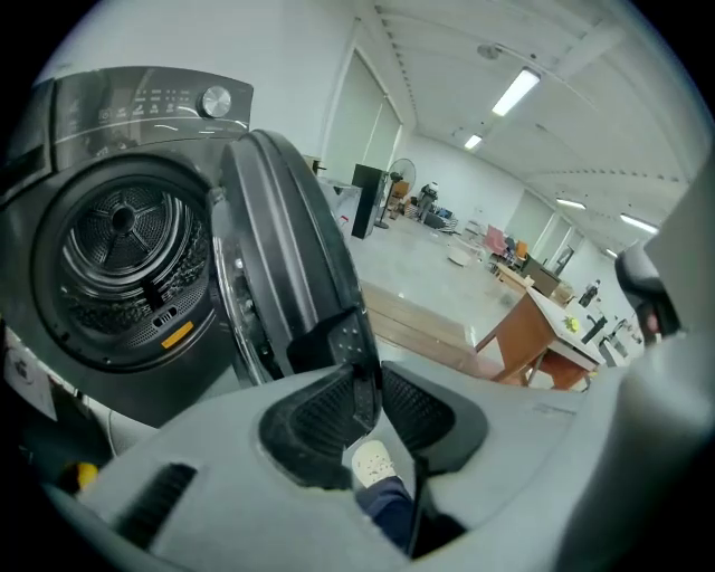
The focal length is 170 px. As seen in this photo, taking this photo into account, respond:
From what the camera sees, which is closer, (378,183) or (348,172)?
(378,183)

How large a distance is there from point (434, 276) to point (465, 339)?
45.42 inches

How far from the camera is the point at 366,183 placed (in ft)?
7.152

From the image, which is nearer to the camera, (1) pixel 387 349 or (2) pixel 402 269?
(1) pixel 387 349

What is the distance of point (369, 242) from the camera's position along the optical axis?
8.459 ft

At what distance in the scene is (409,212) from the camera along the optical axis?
513.8 cm

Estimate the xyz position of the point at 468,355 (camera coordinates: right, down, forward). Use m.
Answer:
(0.748, 0.514, 1.029)

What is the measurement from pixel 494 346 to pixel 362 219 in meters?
2.302

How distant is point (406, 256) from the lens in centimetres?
256.5

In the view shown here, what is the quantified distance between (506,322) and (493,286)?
229.0 cm

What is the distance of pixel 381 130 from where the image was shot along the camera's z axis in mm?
2839

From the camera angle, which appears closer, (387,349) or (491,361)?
(387,349)

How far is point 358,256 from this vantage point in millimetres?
2124

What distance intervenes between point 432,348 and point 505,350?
45.5 cm

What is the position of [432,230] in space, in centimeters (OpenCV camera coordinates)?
(210.5, -160.0, 475.3)

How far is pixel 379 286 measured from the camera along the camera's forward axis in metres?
1.698

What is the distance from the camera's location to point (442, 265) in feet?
8.986
